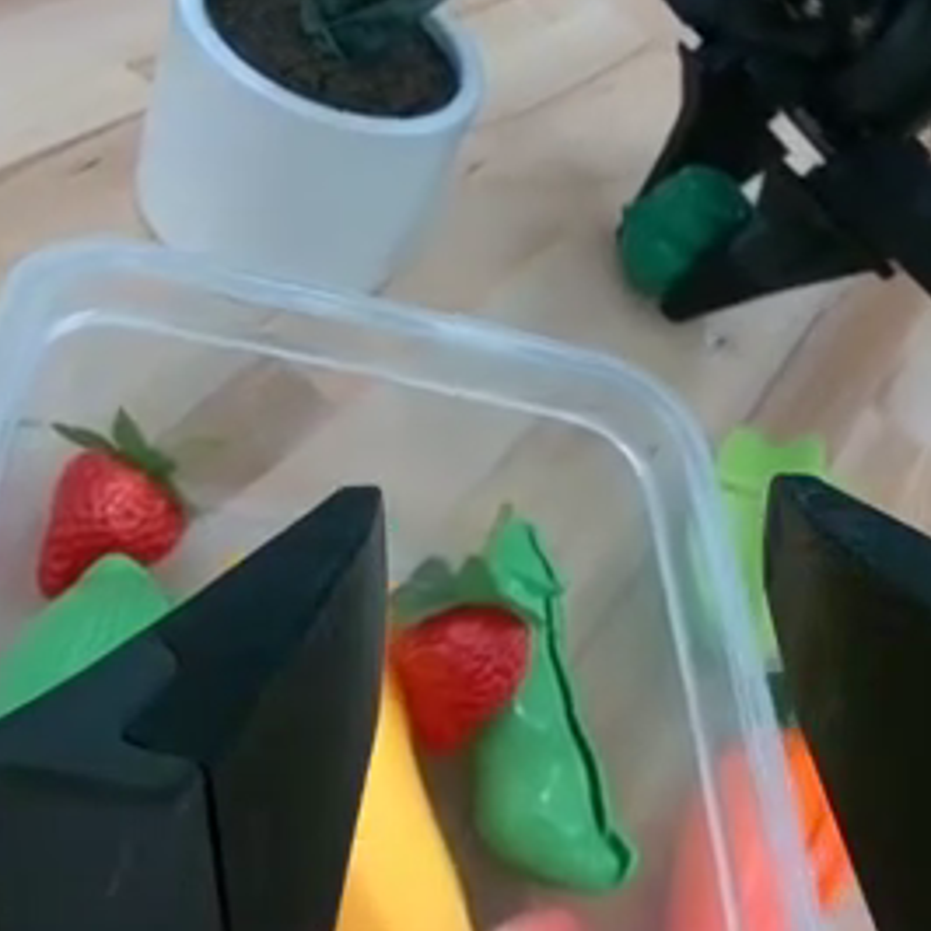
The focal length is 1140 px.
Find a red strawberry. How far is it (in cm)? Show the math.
Position in the image: (460, 652)
Endpoints: (447, 610), (485, 723)
Apparent span = √((485 - 447)² + (723 - 610)²) = 119 px
Physical span ≈ 2.7 cm
Depth = focal length × physical span / apparent span = 1140 × 2.7 / 119 = 25.9 cm
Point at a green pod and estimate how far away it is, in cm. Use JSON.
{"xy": [544, 810], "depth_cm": 24.5}
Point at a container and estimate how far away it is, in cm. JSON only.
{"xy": [537, 439], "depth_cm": 29.8}
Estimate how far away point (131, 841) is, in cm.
4.9
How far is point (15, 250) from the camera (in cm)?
33.0
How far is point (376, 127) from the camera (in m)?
0.312
